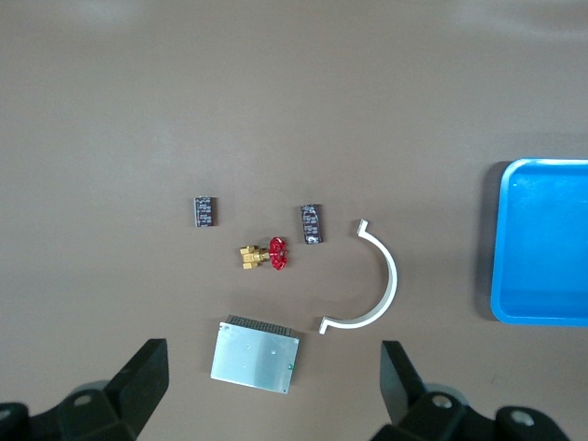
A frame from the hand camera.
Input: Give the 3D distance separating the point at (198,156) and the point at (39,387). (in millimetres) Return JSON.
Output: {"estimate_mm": 491}
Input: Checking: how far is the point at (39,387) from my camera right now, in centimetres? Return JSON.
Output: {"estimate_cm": 62.8}
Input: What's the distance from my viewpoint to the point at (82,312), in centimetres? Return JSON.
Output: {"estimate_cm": 61.5}
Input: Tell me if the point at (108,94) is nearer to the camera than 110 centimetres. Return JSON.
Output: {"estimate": true}
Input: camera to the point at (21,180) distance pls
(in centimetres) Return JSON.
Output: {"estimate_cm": 59.6}
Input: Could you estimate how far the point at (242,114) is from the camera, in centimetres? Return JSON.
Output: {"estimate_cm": 57.8}
